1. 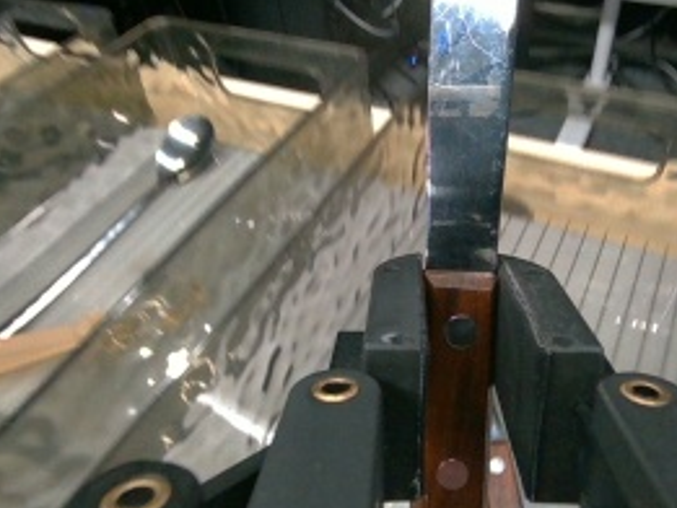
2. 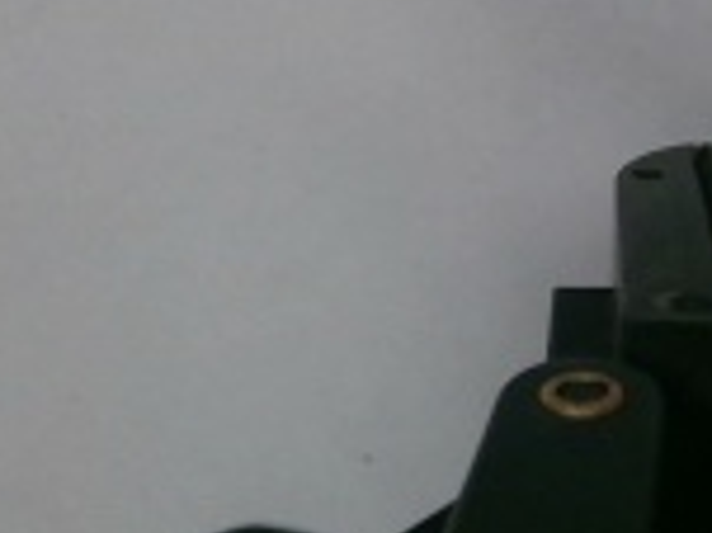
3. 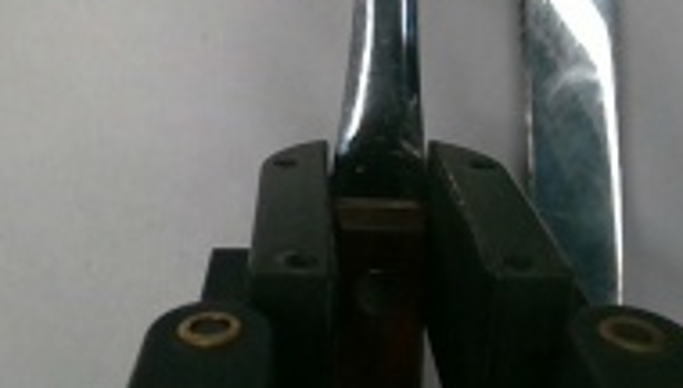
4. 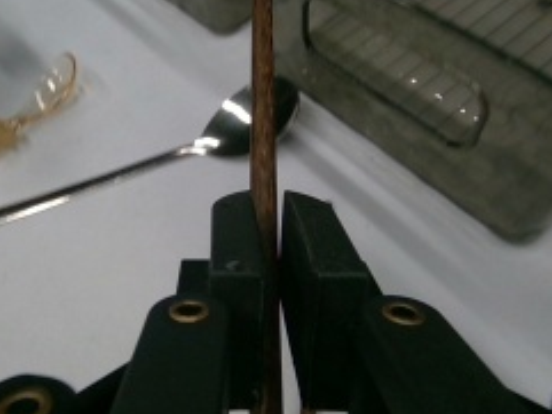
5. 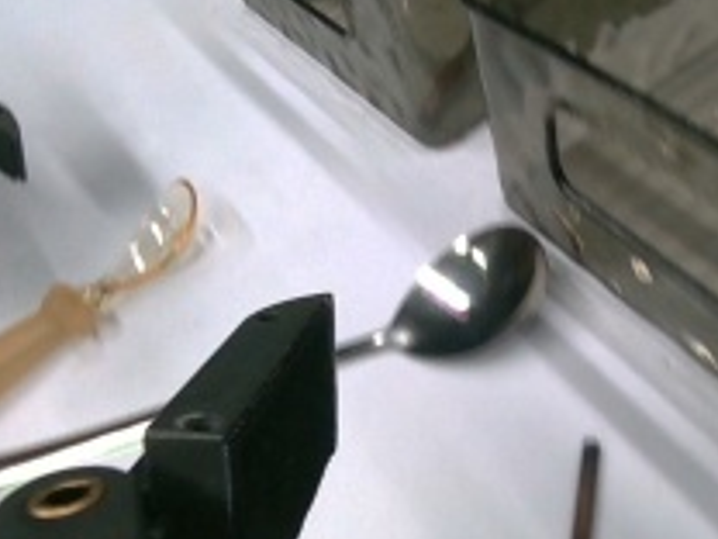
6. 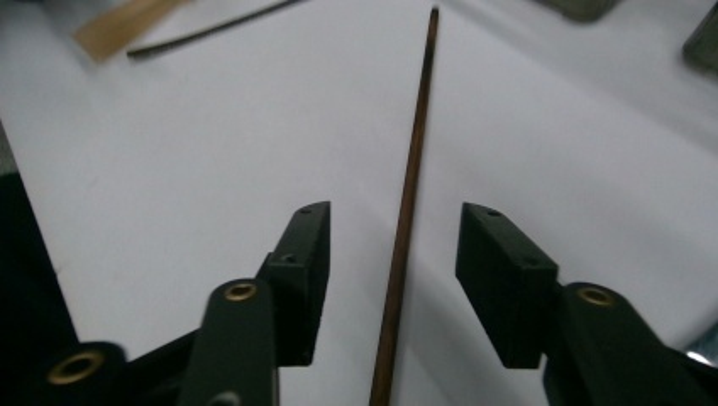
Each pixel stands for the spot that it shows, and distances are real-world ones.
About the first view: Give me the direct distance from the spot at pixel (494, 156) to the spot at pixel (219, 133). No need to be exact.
0.33 m

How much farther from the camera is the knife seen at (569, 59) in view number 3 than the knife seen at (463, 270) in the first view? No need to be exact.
0.03 m

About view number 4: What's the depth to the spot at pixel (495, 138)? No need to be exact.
0.17 m

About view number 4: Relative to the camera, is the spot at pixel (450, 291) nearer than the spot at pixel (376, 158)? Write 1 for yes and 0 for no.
1

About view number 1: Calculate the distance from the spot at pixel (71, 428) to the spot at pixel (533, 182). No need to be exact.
0.24 m

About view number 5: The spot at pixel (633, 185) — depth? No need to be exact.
0.22 m

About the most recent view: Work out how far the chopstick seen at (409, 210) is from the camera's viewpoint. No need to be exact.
0.15 m

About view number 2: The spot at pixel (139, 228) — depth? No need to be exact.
0.12 m

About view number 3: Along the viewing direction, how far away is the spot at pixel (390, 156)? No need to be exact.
0.10 m

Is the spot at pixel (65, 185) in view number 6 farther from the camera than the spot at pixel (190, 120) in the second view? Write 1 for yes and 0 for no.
1

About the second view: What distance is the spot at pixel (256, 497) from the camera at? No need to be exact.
0.11 m

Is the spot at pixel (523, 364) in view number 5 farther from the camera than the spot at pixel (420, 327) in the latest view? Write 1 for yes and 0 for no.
1

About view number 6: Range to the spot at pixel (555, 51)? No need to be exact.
0.17 m

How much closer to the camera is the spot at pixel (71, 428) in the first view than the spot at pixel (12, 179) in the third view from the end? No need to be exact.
0.03 m

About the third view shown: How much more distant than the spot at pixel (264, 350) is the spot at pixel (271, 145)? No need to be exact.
0.06 m

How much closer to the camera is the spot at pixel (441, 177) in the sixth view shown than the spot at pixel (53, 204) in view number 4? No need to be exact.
0.07 m

